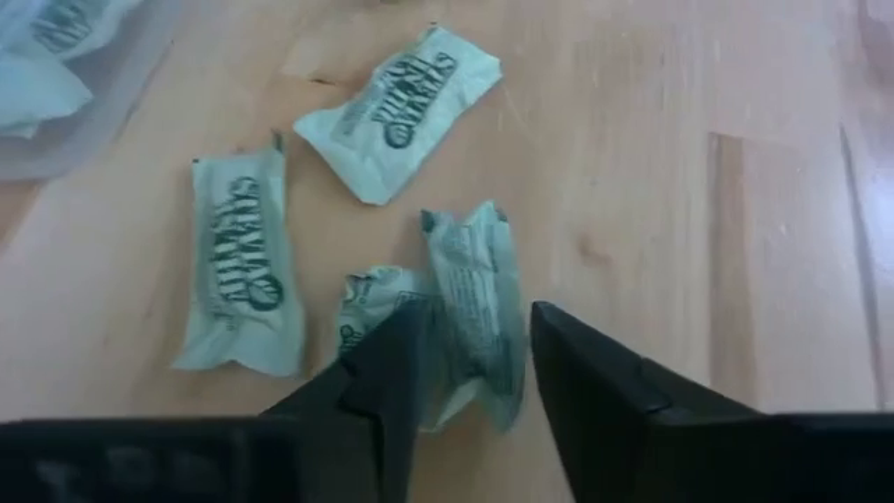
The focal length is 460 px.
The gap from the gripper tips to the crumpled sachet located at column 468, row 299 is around 0.01 metres.
